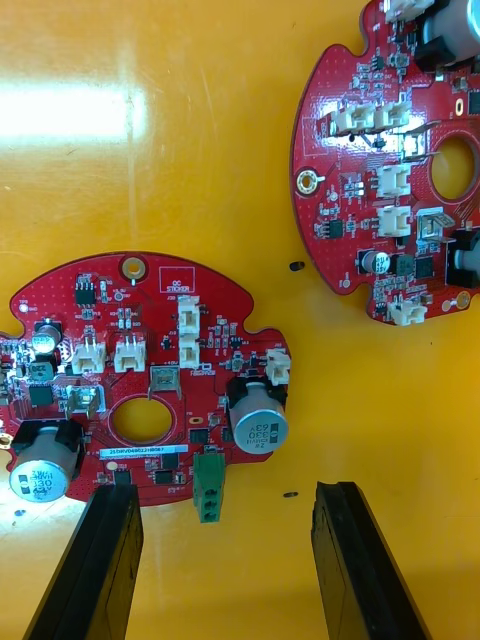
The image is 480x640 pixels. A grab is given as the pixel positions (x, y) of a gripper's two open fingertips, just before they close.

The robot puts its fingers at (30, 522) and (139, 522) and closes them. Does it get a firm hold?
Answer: No

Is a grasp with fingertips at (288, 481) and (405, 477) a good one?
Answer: No

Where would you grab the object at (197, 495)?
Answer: [[158, 478], [253, 480]]

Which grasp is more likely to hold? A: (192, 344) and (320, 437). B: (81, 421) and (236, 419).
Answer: A

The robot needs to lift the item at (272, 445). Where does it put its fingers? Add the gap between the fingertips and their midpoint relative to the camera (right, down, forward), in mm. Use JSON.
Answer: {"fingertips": [[186, 367], [316, 426]], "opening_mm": 49, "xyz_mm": [8, 28, 122]}

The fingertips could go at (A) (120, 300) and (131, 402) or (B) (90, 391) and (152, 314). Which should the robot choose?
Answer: A

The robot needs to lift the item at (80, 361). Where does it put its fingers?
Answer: [[106, 309], [116, 397]]

